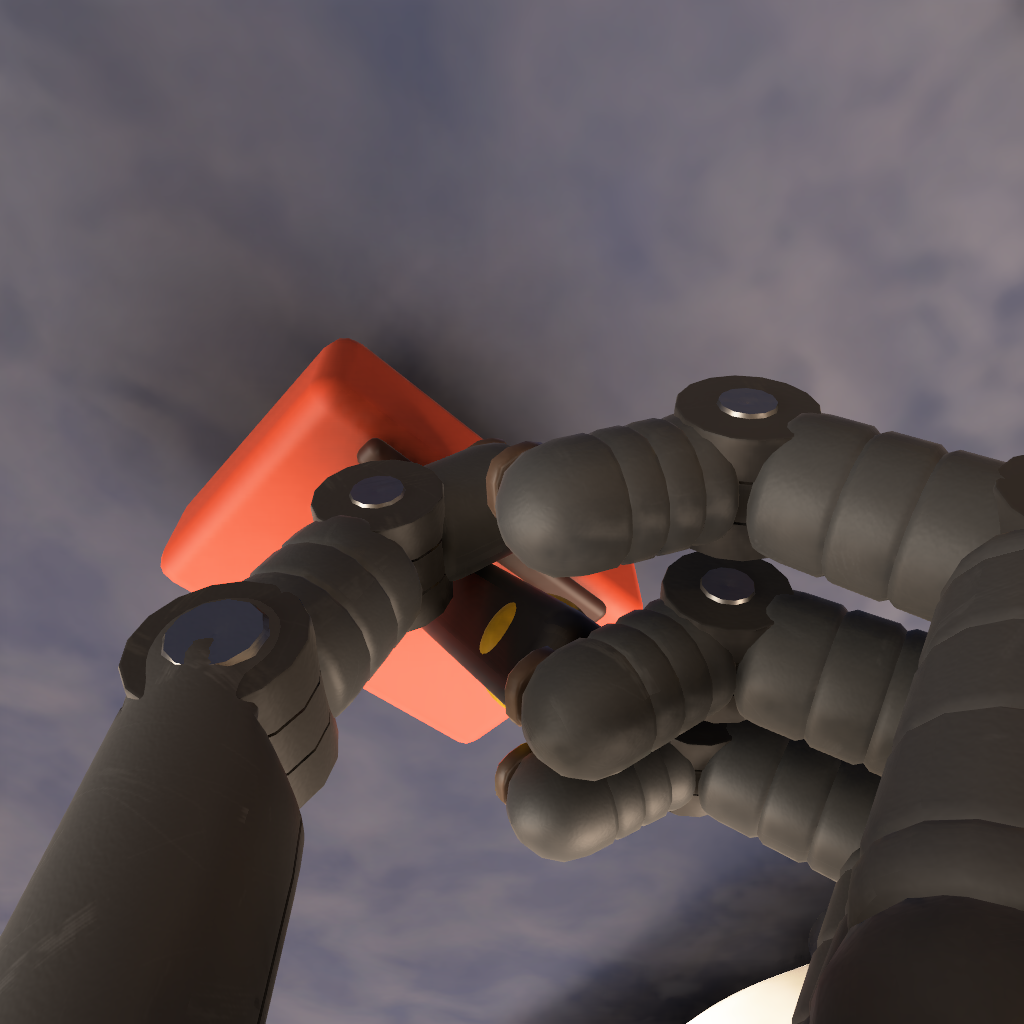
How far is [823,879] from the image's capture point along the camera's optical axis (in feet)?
0.98

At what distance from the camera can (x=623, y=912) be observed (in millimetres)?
310

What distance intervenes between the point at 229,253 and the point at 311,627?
0.09 m

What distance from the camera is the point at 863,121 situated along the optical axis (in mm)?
143

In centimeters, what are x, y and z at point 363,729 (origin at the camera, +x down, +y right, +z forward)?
(6.6, -4.5, 24.2)

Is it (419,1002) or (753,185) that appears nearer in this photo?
(753,185)

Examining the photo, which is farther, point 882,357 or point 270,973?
point 882,357

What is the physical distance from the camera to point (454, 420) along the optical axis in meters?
0.16

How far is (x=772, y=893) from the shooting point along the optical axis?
0.995ft

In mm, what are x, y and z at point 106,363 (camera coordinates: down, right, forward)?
(-31, -86, 168)

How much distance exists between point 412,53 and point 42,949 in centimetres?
13.5

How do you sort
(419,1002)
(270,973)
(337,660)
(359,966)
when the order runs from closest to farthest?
(270,973) < (337,660) < (359,966) < (419,1002)

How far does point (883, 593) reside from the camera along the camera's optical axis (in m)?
0.08

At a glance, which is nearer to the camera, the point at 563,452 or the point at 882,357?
the point at 563,452

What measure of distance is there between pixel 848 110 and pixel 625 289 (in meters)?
0.05

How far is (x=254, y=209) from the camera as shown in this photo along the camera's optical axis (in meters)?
0.15

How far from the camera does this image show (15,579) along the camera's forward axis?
0.20 metres

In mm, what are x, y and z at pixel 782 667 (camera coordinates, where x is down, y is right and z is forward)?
(18, 31, 91)

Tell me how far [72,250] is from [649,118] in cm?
11.2

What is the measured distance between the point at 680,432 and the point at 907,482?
0.02m

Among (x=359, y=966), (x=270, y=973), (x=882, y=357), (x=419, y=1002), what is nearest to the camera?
(x=270, y=973)

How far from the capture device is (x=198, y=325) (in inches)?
6.44

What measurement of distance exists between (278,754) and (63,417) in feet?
0.40
